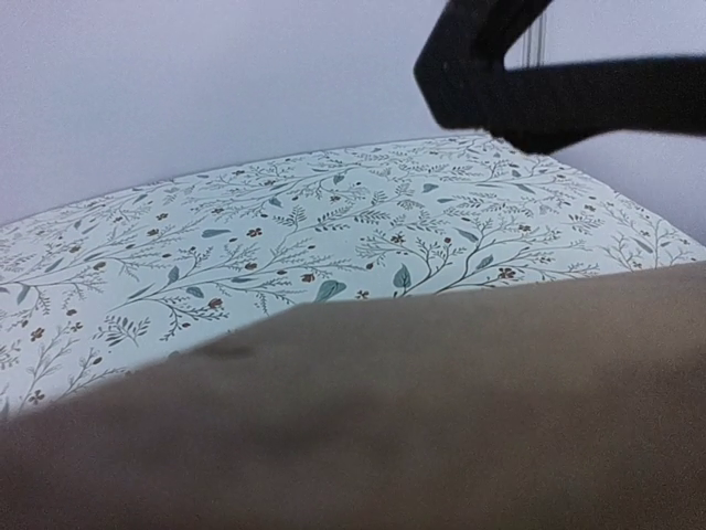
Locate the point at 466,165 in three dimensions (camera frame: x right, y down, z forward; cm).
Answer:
(17.0, -13.8, 52.1)

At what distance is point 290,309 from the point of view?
0.274m

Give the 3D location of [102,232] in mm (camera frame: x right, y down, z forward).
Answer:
(-305, -34, 394)

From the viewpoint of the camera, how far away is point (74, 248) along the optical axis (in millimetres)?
367

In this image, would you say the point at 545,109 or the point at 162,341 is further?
the point at 162,341

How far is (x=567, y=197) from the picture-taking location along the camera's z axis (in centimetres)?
42.8

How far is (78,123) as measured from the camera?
43.8cm

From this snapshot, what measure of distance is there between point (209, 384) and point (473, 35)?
227 mm

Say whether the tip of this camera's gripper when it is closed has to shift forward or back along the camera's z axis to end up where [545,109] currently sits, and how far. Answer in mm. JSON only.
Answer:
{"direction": "back", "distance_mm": 45}

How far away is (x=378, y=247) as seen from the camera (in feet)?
1.116

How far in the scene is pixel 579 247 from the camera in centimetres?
32.9

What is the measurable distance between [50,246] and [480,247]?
50.6 cm

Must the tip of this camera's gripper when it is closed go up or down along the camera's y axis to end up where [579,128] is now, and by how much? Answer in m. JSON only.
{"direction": "up", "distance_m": 0.071}

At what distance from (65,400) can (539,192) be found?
1.764ft

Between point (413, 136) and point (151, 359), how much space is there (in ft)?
1.805

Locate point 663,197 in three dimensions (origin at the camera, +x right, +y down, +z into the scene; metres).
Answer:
(0.456, -0.091, 0.409)

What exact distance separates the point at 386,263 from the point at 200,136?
1.239 ft

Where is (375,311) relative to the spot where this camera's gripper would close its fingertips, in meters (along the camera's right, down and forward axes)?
(0.019, -0.014, 0.180)

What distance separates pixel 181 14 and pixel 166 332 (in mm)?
443

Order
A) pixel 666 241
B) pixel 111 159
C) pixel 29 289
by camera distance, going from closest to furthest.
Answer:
pixel 29 289 < pixel 666 241 < pixel 111 159

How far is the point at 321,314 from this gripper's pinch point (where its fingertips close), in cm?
17.8

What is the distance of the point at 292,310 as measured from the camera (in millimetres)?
272

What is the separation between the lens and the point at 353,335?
0.823ft

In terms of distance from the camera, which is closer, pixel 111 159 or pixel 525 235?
pixel 525 235

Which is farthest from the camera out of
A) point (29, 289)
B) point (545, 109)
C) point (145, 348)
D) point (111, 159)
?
point (111, 159)

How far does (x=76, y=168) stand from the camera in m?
0.469

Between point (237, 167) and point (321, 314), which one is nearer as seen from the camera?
point (321, 314)
